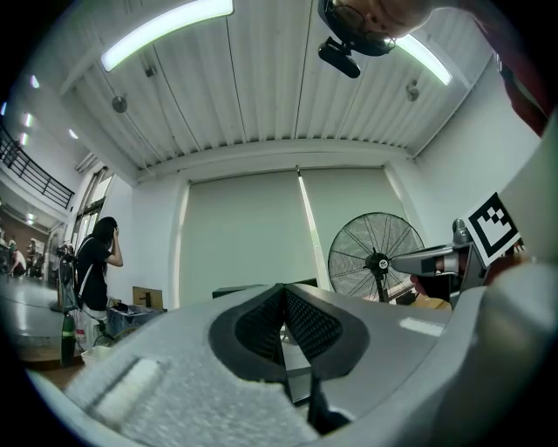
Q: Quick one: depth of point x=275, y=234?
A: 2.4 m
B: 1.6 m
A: B: 1.6 m
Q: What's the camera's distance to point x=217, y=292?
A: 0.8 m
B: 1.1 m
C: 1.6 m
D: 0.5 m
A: A: 0.8 m
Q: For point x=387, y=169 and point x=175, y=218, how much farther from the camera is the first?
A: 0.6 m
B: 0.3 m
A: A: 0.6 m
